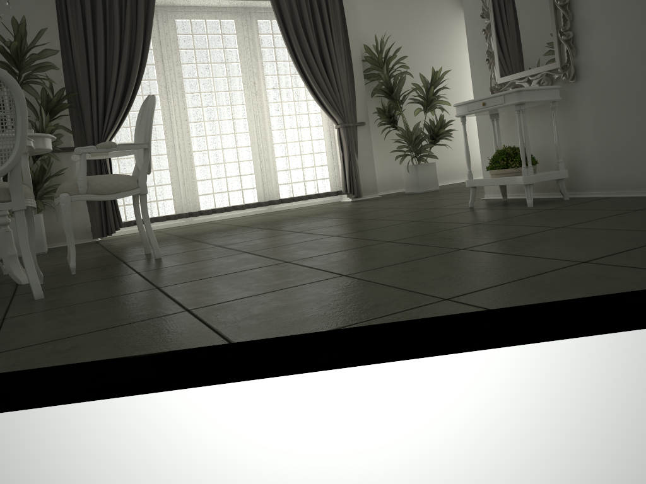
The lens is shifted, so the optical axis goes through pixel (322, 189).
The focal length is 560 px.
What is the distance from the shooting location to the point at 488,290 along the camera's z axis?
5.42 ft

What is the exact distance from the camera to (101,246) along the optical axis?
16.1ft

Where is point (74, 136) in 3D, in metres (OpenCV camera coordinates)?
(-2.44, -0.52, 5.47)

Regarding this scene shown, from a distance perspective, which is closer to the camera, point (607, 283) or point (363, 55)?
point (607, 283)

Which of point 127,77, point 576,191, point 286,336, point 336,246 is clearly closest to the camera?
point 286,336

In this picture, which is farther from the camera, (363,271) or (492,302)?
(363,271)

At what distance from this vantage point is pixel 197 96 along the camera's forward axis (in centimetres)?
611

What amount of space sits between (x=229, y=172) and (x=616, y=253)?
191 inches

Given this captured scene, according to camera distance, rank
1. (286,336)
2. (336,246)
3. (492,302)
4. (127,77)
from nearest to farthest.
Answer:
(492,302) → (286,336) → (336,246) → (127,77)

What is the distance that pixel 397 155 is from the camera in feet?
23.1

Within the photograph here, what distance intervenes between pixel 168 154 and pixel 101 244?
1.23 m

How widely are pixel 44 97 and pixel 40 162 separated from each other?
614 millimetres

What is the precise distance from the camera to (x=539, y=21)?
4.06 m

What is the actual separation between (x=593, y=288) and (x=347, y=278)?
87 cm

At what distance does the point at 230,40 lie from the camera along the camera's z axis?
6.34 meters

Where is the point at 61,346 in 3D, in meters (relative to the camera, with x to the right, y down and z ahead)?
(-0.77, 0.46, 1.63)

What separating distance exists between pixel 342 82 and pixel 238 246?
11.9 ft

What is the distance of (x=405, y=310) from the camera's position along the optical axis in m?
1.55

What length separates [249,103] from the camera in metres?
6.45

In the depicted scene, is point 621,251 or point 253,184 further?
point 253,184

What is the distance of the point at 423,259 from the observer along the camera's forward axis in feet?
7.57

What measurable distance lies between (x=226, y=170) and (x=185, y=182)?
48cm

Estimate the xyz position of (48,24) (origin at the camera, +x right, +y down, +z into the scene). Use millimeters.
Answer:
(-2740, -1649, 5555)
